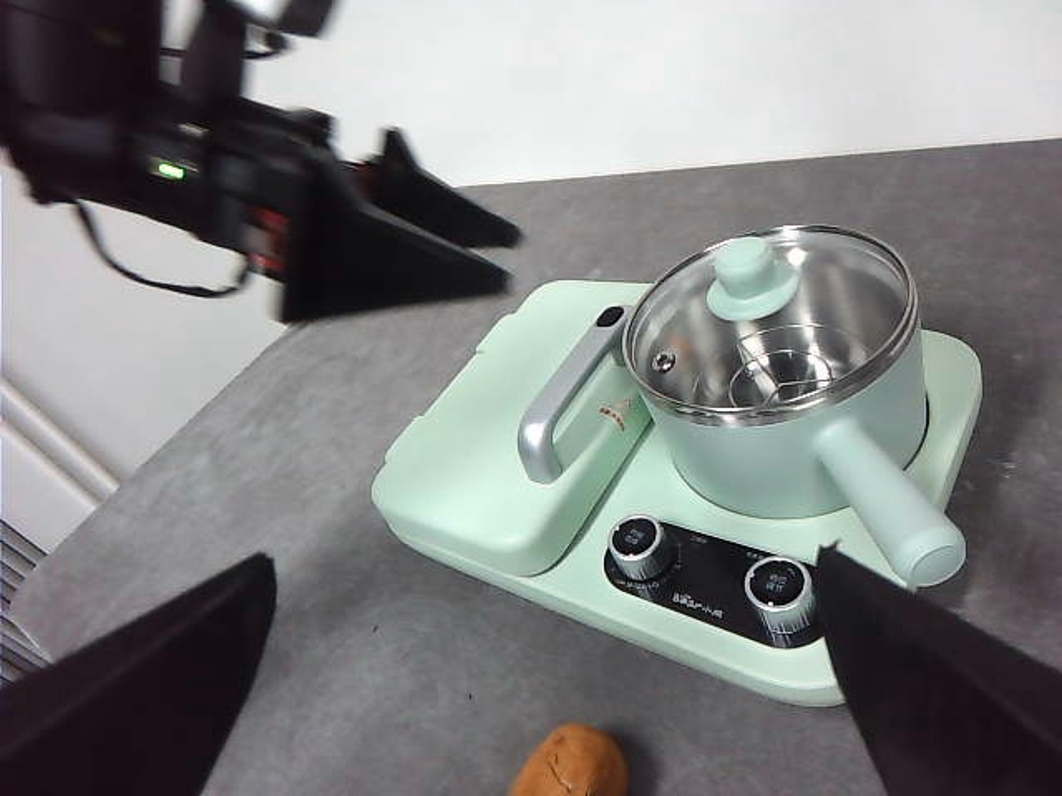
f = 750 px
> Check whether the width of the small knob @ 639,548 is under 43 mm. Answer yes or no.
Yes.
